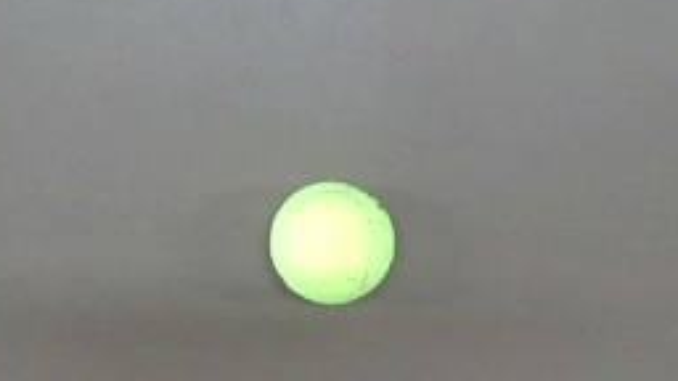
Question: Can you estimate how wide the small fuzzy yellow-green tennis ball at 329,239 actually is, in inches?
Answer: 2.5 in

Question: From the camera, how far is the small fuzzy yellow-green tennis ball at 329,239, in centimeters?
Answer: 53.1 cm

